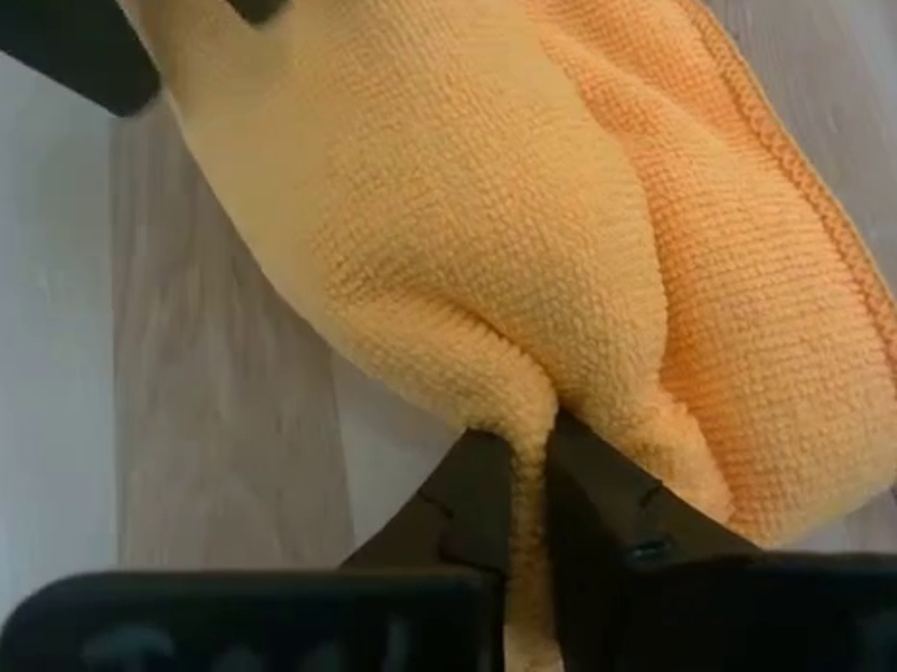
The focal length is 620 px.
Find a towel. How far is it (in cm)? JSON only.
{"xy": [534, 210], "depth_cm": 9.6}
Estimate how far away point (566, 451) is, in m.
0.086
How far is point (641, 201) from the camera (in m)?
0.105
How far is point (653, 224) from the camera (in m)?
0.107
